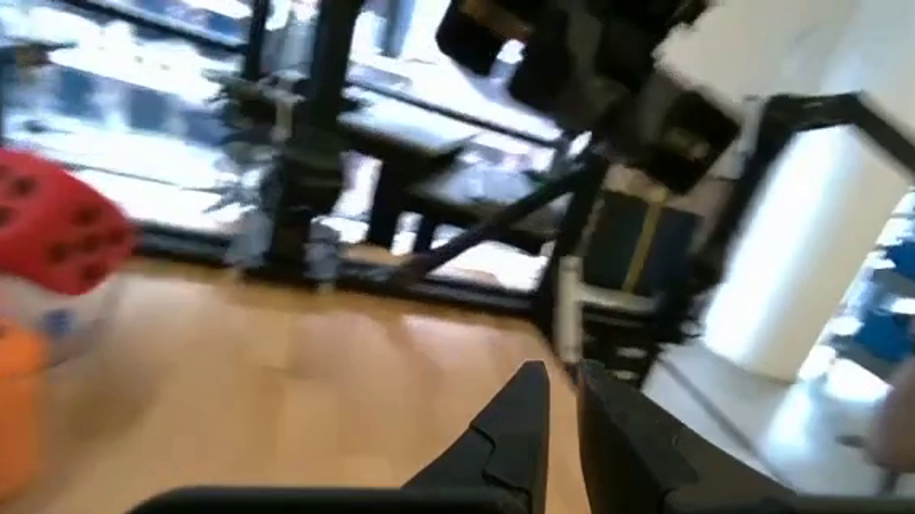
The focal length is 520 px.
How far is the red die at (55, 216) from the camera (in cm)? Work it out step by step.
True span ≈ 7.8 cm
Endpoints: (34, 281), (70, 175)
Span in pixels = √((70 − 34)² + (281 − 175)²) = 112 px
Distance = focal length × true span / span in pixels = 520 × 7.8 / 112 = 36.2 cm
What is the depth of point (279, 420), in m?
0.442
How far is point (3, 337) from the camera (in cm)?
30.5
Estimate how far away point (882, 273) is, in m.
3.372
